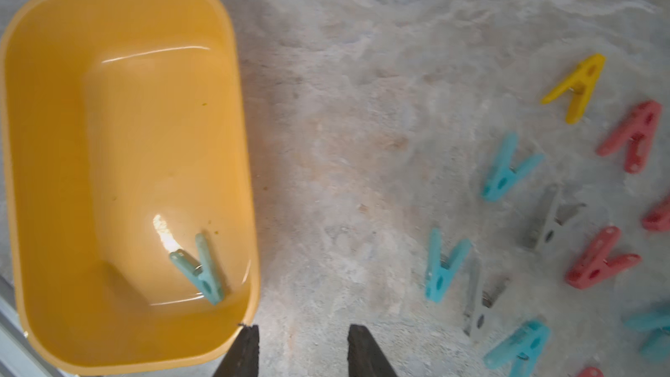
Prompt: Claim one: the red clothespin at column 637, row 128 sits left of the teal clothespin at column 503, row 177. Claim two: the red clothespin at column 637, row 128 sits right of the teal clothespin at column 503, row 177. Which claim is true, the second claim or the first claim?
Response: the second claim

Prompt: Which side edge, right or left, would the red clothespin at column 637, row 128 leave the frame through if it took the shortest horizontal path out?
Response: right

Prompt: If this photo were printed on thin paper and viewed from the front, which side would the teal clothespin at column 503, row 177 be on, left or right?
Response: right

